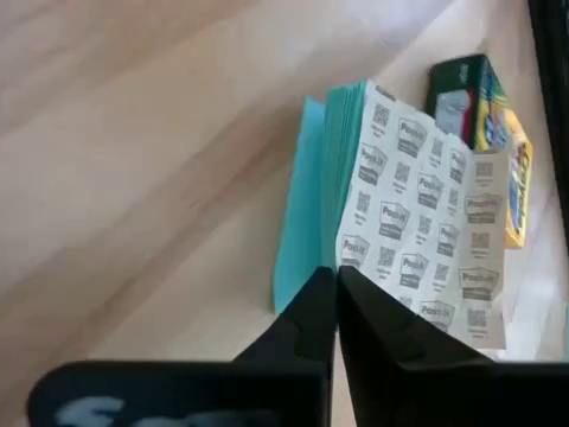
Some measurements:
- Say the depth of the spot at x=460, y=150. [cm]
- about 15.2 cm
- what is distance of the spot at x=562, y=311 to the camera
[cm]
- about 44.2 cm
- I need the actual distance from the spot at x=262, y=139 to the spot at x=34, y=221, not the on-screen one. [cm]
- about 6.4 cm
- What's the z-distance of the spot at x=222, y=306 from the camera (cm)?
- about 10.7 cm
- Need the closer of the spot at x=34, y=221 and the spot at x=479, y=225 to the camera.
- the spot at x=34, y=221
